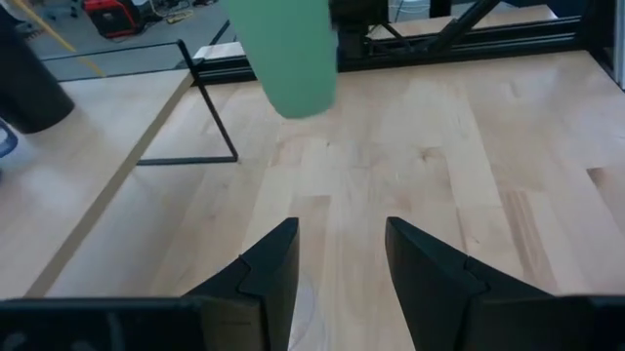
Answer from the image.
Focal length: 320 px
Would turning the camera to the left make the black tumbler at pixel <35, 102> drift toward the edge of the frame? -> no
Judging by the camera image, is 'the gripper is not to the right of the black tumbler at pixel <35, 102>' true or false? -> false
